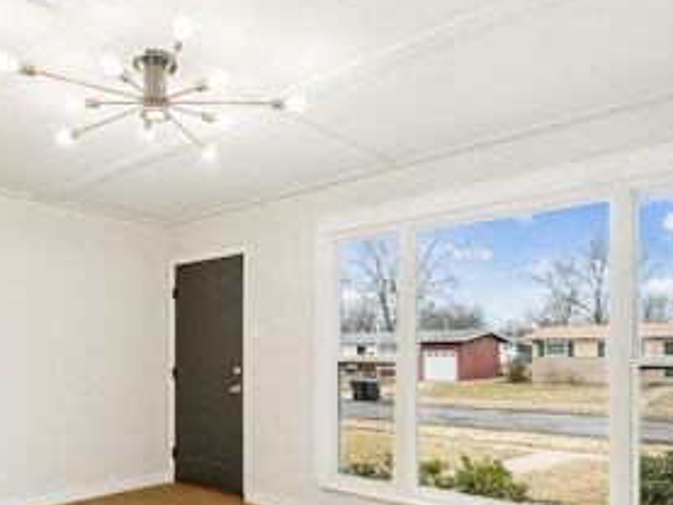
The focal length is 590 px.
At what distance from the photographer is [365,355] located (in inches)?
180

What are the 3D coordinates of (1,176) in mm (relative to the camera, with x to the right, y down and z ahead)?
(-2535, -558, 4301)

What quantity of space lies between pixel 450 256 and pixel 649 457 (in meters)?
1.73

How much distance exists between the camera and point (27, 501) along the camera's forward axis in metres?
4.40

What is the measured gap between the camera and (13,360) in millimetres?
4548

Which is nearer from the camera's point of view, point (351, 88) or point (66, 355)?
point (351, 88)

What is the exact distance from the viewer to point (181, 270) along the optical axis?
19.3 feet

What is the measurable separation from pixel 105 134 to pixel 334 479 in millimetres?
2967

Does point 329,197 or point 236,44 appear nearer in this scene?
point 236,44

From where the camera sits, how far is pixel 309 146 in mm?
4027

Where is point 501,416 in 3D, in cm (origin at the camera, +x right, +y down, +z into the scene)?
(106, 112, 400)

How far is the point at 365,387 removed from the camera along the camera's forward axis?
454cm

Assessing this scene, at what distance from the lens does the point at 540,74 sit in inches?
125

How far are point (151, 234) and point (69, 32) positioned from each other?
352 centimetres

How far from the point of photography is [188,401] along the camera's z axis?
559 centimetres

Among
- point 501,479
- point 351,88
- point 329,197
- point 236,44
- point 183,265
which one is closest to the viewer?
point 236,44

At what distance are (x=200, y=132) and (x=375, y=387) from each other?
2225mm

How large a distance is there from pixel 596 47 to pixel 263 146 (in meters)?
1.92

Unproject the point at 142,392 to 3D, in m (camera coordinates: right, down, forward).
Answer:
(-1.93, 1.38, 5.49)

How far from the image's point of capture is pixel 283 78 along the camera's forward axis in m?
3.06

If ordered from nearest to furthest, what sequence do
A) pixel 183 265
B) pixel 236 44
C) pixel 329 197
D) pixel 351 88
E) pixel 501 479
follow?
pixel 236 44
pixel 351 88
pixel 501 479
pixel 329 197
pixel 183 265

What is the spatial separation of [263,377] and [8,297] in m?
2.23

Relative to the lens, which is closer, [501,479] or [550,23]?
[550,23]
